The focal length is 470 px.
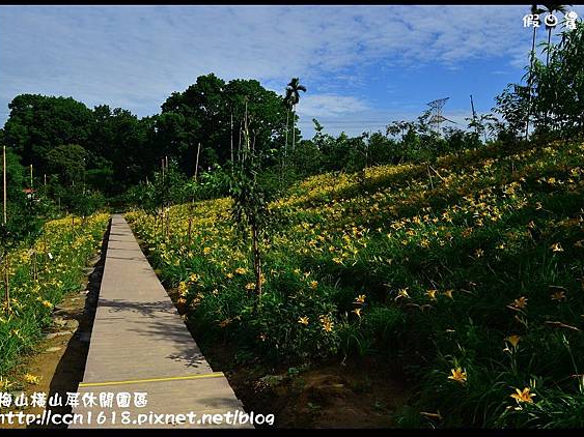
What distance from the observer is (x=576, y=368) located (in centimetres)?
268

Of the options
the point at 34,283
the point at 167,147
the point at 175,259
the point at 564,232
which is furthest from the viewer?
the point at 167,147

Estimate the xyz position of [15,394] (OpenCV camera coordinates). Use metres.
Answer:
(-2.18, 1.38, 3.71)

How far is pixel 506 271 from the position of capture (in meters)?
4.25

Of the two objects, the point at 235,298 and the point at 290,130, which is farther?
the point at 290,130

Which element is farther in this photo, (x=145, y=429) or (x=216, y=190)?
(x=216, y=190)

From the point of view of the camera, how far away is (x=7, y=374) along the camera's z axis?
407cm

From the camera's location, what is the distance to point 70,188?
22.2 meters

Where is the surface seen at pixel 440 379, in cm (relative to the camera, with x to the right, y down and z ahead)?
(95, 104, 298)

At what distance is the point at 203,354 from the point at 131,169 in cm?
3677

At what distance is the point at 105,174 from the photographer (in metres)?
39.2

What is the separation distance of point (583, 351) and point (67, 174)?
127 ft

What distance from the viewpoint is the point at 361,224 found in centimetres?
832

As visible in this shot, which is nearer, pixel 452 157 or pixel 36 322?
pixel 36 322

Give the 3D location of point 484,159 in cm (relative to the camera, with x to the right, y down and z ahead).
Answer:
(436, -132, 1048)

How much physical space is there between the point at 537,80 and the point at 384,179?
4.95m

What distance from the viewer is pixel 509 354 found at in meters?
2.99

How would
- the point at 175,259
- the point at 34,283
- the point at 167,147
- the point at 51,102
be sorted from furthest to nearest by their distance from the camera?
the point at 51,102 → the point at 167,147 → the point at 175,259 → the point at 34,283

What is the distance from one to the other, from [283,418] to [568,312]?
7.02 feet

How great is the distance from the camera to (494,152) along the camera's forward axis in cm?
1098

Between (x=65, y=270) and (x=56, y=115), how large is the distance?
45.3 m

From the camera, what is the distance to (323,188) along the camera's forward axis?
14.0 meters

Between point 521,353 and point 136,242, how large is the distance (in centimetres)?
1142
